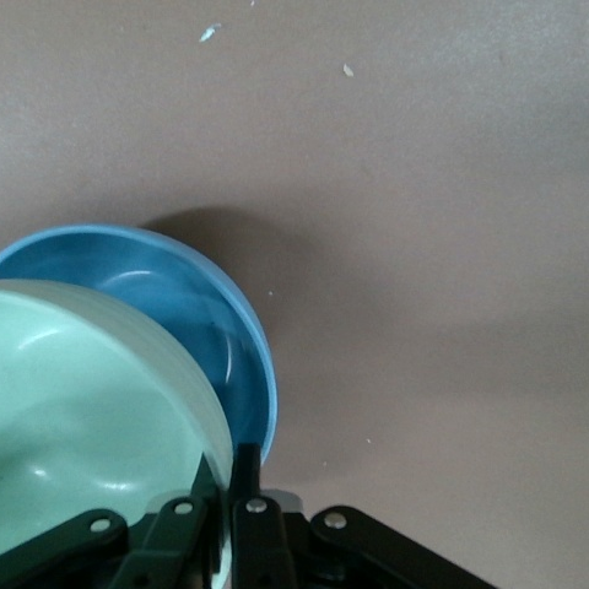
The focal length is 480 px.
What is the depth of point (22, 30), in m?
0.201
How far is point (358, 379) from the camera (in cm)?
22.6
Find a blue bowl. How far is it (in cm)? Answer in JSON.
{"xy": [194, 306], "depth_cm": 21.8}
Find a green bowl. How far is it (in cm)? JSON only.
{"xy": [26, 430], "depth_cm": 18.5}
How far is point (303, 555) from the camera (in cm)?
10.7
